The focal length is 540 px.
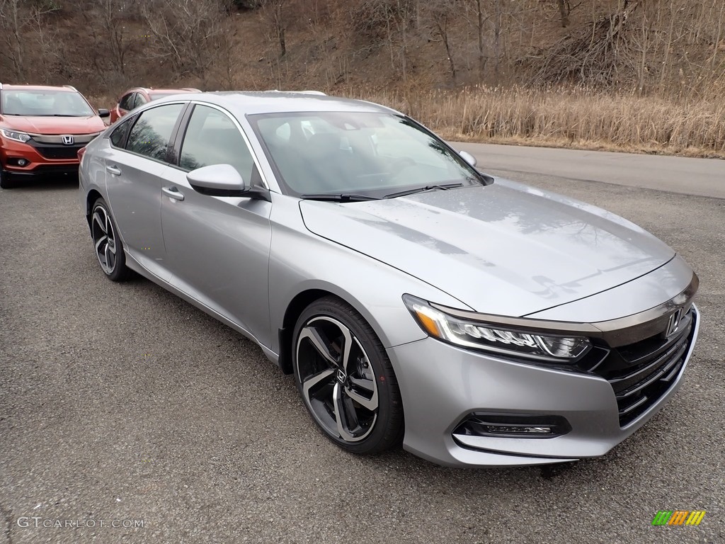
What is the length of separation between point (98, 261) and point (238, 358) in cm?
266

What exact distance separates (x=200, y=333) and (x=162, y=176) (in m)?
1.12

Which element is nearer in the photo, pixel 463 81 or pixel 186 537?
pixel 186 537

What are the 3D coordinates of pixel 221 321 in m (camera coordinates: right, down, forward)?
(-0.87, 0.30, 3.36)

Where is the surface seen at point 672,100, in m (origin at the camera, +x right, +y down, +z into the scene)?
(7.79, -4.32, 13.62)

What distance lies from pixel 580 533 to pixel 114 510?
6.05 feet

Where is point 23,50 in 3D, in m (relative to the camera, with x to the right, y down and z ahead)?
(-26.55, -17.34, 42.44)

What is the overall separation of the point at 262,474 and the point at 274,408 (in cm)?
55

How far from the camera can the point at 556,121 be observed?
47.6 ft

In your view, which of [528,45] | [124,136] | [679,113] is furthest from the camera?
[528,45]

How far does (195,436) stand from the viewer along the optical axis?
269 centimetres

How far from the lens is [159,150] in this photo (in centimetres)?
394

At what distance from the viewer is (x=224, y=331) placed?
3.88 meters

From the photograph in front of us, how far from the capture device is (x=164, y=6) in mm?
46188

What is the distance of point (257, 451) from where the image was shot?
102 inches

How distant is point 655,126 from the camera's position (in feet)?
40.6

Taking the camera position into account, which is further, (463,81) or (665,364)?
(463,81)

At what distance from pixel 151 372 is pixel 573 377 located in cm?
247

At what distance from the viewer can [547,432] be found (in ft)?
6.81

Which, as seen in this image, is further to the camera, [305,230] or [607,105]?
[607,105]

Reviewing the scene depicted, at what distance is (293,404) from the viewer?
9.79 feet

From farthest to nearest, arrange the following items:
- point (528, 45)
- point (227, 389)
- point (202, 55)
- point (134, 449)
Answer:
point (202, 55), point (528, 45), point (227, 389), point (134, 449)

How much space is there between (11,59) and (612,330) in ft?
169
